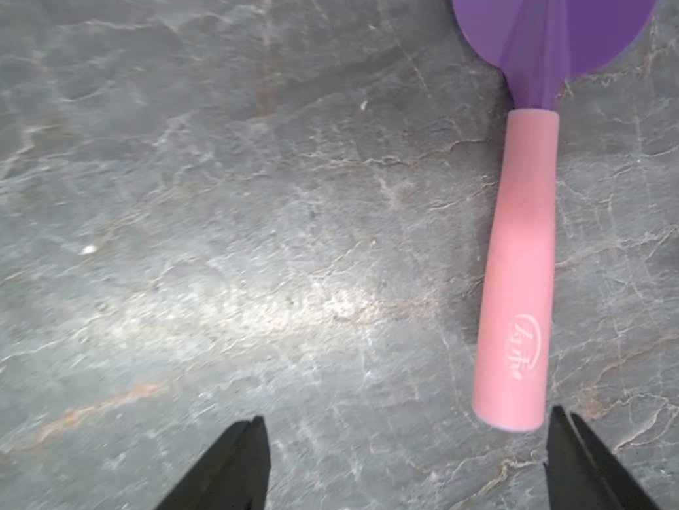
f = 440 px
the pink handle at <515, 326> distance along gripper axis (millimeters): 53
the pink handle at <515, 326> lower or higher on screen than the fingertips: higher
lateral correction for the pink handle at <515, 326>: right
